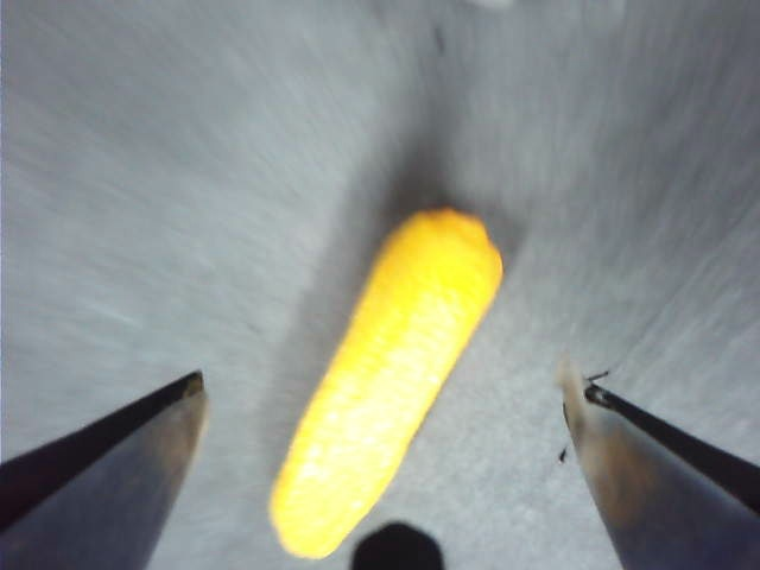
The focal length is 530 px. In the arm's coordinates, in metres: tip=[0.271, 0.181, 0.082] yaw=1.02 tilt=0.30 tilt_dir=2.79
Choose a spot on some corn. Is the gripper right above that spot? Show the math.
Corn: at (391, 378)
Going straight down, the gripper lands at: (395, 352)
Offset right in the picture ≈ -0.001 m
Offset up in the picture ≈ -0.008 m
Picture right, in the arm's axes = (cos(yaw), sin(yaw)) = (cos(1.02), sin(1.02)) = (0.523, 0.852)
Picture up, in the arm's axes = (-sin(yaw), cos(yaw)) = (-0.852, 0.523)
Move = offset right × picture right + offset up × picture up = -0.001 × (0.523, 0.852) + (-0.008) × (-0.852, 0.523) = (0.006, -0.005) m
Goal = tip + move = (0.271, 0.181) + (0.006, -0.005) = (0.277, 0.176) m
Length of the move = √(0.006² + (-0.005)²) = 0.008 m
Lined up (within 0.02 m)? 0.008 < 0.02, so yes
